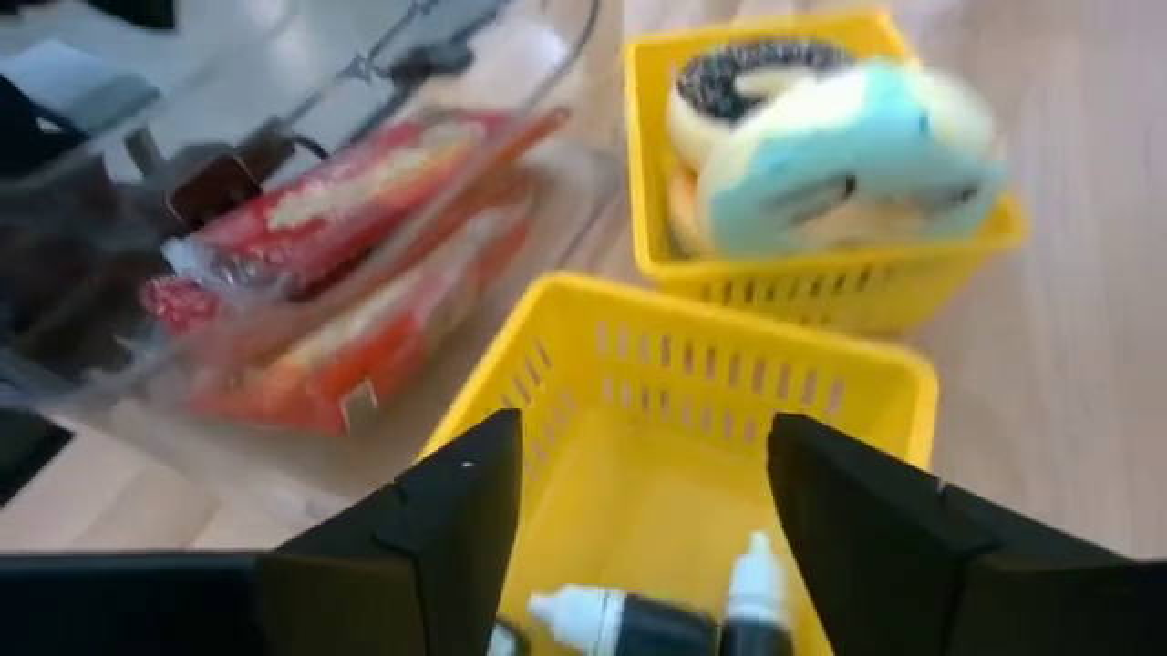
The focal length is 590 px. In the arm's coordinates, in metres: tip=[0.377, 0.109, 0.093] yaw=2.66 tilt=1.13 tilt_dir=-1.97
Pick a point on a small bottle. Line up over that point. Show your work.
Small bottle: pixel (609, 622)
Spot straight below the gripper: (670, 589)
Gap right in the picture ≈ -0.015 m
Gap up in the picture ≈ -0.013 m
Picture right, in the arm's axes = (cos(yaw), sin(yaw)) = (cos(2.66), sin(2.66)) = (-0.886, 0.463)
Picture up, in the arm's axes = (-sin(yaw), cos(yaw)) = (-0.463, -0.886)
Move = gap right × picture right + gap up × picture up = -0.015 × (-0.886, 0.463) + (-0.013) × (-0.463, -0.886) = (0.019, 0.005) m
New position = tip + move = (0.377, 0.109) + (0.019, 0.005) = (0.396, 0.114) m
Length of the move = √(0.019² + 0.005²) = 0.01965 m
Already lined up (within 0.02 m)? 0.01965 < 0.02, so yes
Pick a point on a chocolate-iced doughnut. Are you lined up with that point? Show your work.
Chocolate-iced doughnut: pixel (712, 102)
Spot straight below the gripper: (670, 589)
Gap right in the picture ≈ 0.033 m
Gap up in the picture ≈ 0.145 m
Picture right, in the arm's axes = (cos(yaw), sin(yaw)) = (cos(2.66), sin(2.66)) = (-0.886, 0.463)
Picture up, in the arm's axes = (-sin(yaw), cos(yaw)) = (-0.463, -0.886)
Move = gap right × picture right + gap up × picture up = 0.033 × (-0.886, 0.463) + 0.145 × (-0.463, -0.886) = (-0.096, -0.113) m
New position = tip + move = (0.377, 0.109) + (-0.096, -0.113) = (0.281, -0.004) m
Length of the move = √((-0.096)² + (-0.113)²) = 0.148 m
Lined up (within 0.02 m)? 0.148 ≥ 0.02, so no
